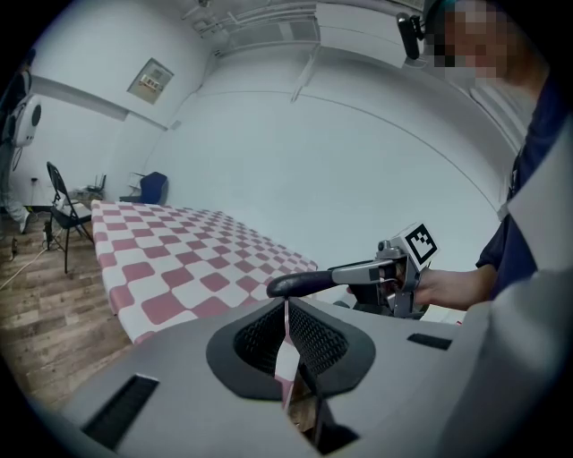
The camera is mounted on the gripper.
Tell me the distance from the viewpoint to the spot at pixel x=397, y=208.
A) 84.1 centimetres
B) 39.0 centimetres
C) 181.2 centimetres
A

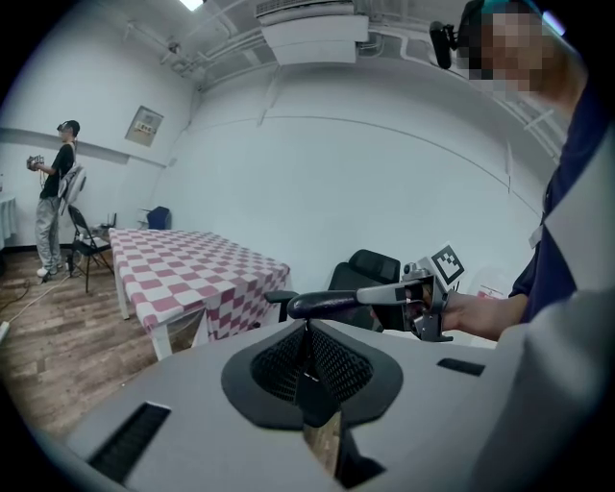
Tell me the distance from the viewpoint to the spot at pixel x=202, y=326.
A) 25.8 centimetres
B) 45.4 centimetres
B

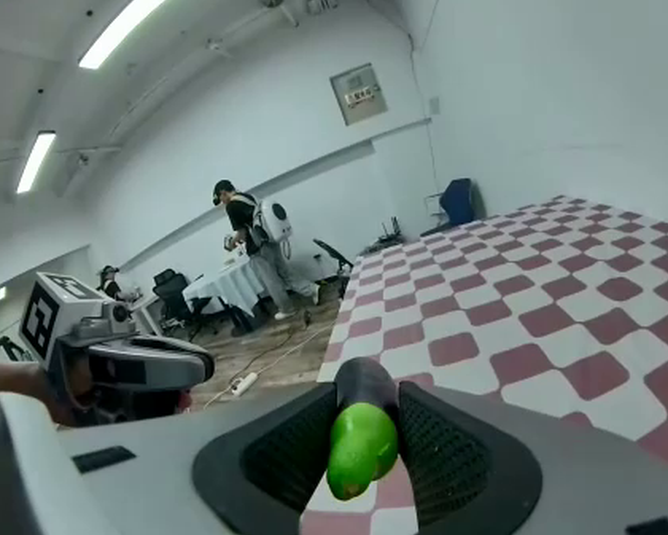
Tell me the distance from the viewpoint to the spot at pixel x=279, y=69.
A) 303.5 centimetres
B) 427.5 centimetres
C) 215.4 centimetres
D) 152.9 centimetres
C

